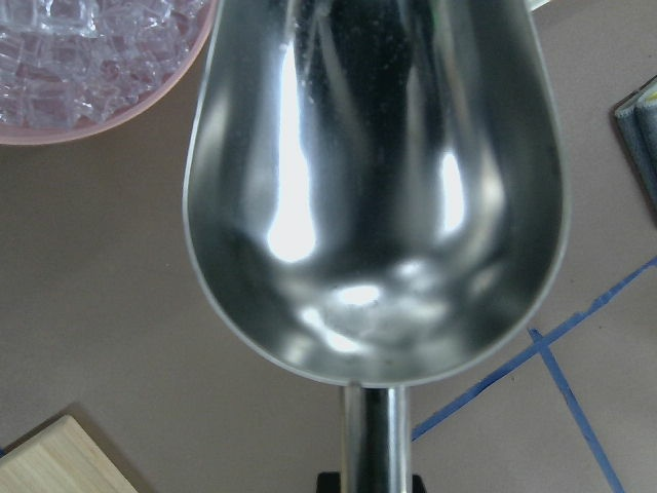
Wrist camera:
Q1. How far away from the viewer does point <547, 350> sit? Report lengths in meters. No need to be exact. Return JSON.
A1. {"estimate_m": 0.42}

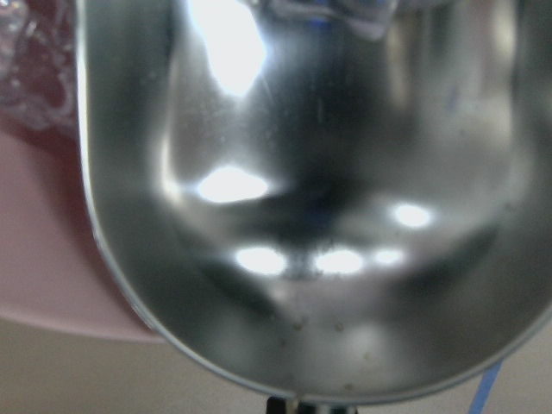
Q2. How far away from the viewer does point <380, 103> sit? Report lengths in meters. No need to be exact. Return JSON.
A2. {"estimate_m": 0.11}

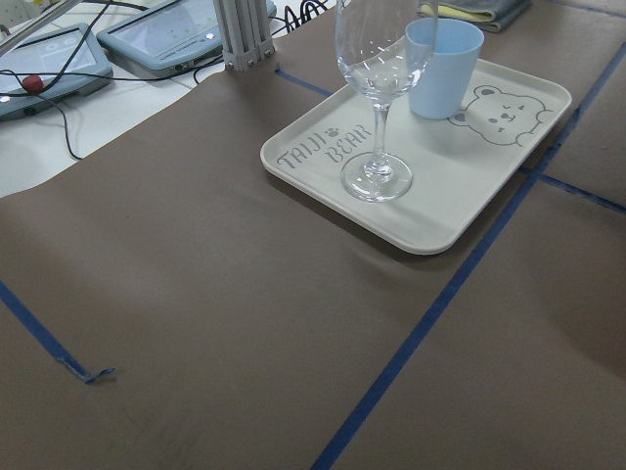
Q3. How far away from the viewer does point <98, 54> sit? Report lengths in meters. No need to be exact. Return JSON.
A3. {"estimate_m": 0.80}

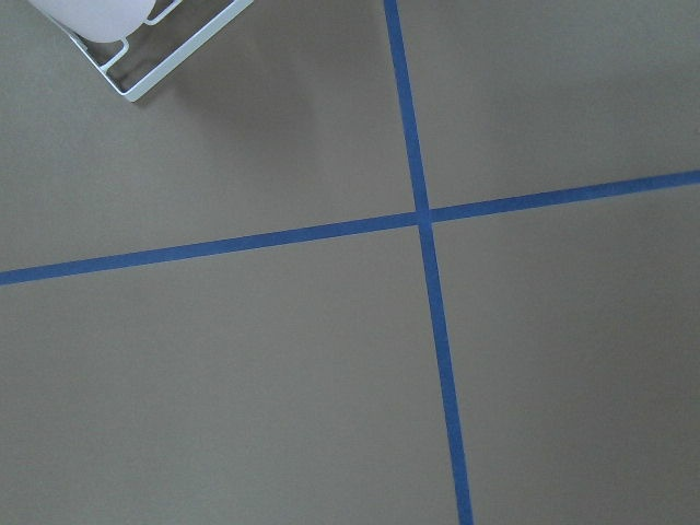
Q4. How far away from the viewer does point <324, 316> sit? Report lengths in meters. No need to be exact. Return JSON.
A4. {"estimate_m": 0.37}

